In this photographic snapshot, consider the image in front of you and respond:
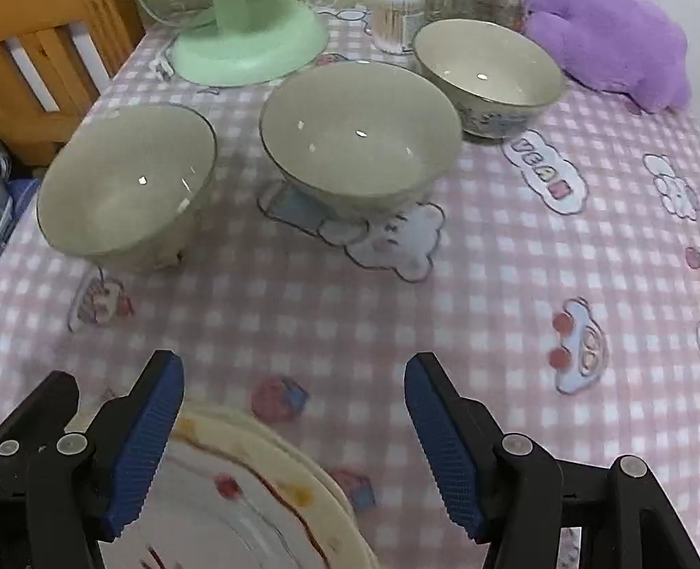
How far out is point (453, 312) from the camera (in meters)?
0.268

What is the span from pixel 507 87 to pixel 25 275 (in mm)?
436

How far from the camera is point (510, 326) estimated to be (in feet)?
0.864

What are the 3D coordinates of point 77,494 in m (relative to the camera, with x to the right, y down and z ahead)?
(-0.048, 0.040, 0.059)

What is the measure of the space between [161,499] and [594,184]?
390mm

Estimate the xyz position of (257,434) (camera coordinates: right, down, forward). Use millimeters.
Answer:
(-43, 73, 194)

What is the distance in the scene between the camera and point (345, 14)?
0.425 meters

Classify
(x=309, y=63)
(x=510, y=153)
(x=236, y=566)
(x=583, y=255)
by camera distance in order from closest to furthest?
(x=236, y=566) < (x=583, y=255) < (x=510, y=153) < (x=309, y=63)

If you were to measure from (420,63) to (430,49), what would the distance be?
1.73 inches

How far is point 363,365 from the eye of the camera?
252 millimetres

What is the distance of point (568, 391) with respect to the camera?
0.244 m

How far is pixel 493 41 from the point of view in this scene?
0.315 meters

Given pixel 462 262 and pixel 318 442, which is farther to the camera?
pixel 462 262

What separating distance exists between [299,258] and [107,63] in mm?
492

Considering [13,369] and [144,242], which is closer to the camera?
[144,242]

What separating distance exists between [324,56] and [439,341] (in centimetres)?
30.6

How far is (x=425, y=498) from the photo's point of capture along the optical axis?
21.7 cm

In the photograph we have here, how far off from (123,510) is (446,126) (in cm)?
25.9

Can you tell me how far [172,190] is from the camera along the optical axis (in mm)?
279

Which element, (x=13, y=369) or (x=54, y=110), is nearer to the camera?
(x=13, y=369)

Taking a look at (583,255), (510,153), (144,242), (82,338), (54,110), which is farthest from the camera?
(54,110)

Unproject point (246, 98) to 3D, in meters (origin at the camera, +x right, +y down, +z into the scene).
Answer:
(-0.093, -0.172, 0.357)

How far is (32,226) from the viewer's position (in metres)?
0.291
